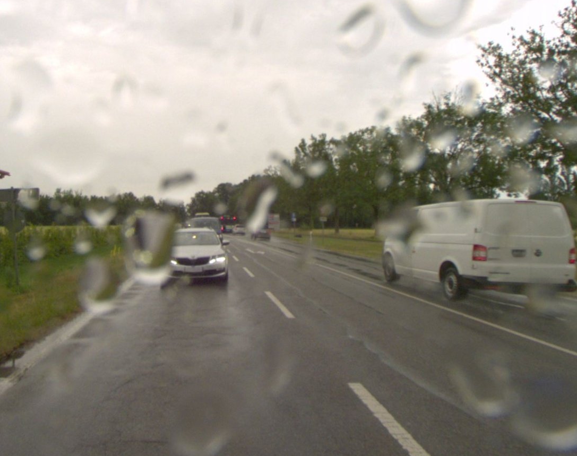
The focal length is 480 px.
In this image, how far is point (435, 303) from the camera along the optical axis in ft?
34.1

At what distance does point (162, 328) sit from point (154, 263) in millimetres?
13331

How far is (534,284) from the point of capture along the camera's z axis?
7.98m

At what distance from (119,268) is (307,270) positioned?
640 centimetres

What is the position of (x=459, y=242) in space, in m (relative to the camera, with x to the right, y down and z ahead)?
(3.02, 0.28, 9.72)

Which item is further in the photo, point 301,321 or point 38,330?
point 301,321

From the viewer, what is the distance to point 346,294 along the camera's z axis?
1112cm

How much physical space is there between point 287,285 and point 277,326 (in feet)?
16.4

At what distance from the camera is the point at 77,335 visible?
22.6 feet

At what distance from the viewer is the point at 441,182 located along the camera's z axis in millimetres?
38866

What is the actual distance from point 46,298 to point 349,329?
7.31 metres

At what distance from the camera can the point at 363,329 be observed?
7644 millimetres

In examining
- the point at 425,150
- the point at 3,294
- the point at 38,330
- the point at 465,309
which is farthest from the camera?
the point at 425,150

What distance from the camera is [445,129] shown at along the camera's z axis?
34343mm

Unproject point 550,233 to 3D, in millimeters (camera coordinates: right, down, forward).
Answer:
(3769, 85, 8096)

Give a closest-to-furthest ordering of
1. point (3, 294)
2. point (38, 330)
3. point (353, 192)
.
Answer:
point (38, 330), point (3, 294), point (353, 192)

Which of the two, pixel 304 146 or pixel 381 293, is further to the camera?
pixel 304 146

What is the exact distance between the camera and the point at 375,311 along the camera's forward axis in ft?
30.4

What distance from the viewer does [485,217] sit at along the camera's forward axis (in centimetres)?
907

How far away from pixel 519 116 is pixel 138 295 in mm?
25832

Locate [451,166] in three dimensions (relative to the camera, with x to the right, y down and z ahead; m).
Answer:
(11.45, -4.49, 38.56)

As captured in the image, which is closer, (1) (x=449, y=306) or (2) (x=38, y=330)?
(2) (x=38, y=330)

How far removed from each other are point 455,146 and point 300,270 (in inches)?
986
